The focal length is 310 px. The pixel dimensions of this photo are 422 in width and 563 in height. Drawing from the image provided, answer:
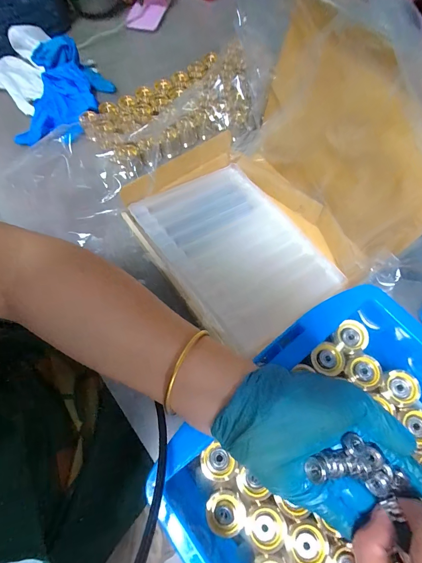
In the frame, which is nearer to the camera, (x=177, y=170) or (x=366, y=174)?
(x=366, y=174)

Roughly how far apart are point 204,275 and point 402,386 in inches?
8.25

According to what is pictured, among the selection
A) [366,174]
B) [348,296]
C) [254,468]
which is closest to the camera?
[254,468]

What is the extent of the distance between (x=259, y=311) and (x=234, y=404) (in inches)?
5.45

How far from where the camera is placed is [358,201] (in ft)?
1.079

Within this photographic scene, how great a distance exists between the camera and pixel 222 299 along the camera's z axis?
0.320 metres

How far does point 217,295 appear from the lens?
32.3cm

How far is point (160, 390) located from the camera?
0.216m

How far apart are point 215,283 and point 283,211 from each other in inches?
6.11

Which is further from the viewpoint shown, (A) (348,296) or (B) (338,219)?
(B) (338,219)

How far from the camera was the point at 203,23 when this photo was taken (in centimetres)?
63.0

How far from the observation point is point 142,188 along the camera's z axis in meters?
0.376

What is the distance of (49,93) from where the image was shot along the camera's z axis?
0.467m

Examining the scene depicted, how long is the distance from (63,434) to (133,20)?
66.4 centimetres

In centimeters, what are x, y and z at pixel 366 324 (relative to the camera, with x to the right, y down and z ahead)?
(15.0, 4.1, 30.0)

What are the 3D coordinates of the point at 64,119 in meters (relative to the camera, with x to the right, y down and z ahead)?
(-0.223, -0.247, 0.469)

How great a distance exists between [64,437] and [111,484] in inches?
2.55

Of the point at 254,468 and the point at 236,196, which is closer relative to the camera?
the point at 254,468

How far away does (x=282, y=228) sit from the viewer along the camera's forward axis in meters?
0.383

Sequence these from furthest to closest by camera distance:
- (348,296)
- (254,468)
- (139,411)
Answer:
(139,411) > (348,296) > (254,468)

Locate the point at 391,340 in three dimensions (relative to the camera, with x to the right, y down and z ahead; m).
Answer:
(0.174, 0.057, 0.300)

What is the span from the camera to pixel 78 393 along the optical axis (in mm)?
342

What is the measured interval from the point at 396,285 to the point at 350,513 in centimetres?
20.0
